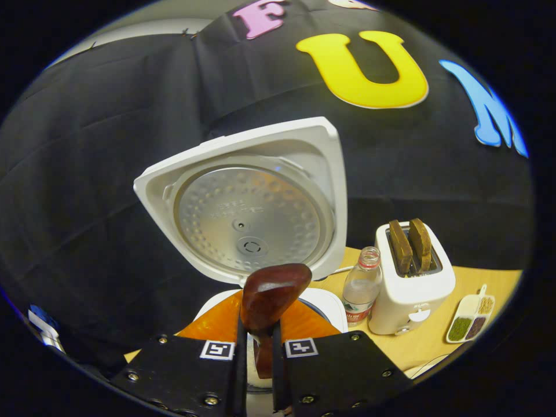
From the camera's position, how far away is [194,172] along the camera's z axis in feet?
0.545

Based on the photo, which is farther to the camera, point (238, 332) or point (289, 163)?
point (289, 163)

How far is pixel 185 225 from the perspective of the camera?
20.3 cm

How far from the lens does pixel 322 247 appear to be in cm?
21.6

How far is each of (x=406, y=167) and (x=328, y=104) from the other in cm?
27.3

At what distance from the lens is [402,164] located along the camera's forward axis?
1.265 feet

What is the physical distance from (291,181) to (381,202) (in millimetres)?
406

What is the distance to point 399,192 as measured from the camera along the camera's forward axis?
0.420 metres

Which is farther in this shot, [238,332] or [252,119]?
[252,119]

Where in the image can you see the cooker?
(255, 197)

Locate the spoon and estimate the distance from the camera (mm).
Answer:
(267, 297), 73 mm

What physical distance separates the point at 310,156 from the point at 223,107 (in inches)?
23.90

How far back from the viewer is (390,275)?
8.81 inches

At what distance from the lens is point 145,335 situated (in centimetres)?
60.7

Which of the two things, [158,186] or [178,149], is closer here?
[158,186]

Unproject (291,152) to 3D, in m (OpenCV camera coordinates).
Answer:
(0.013, -0.058, 0.161)

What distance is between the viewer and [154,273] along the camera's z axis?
2.838 ft

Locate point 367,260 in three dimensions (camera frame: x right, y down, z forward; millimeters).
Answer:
(127, 80, 227)

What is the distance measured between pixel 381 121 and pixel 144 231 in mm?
1114
